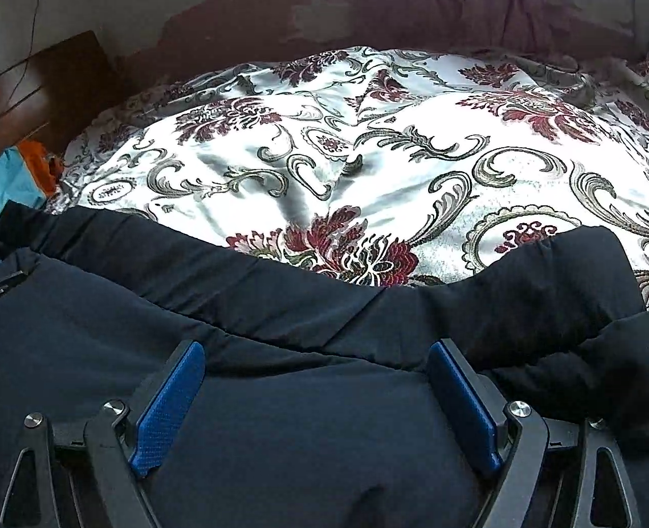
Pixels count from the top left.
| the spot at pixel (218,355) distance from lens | 0.13 m |
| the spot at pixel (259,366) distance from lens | 0.12 m |
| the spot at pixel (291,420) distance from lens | 0.10 m |
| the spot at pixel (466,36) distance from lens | 0.63 m |
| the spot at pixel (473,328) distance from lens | 0.12 m |
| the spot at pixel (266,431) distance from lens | 0.10 m |
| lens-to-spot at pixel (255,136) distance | 0.33 m |
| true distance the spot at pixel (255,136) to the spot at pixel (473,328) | 0.30 m |
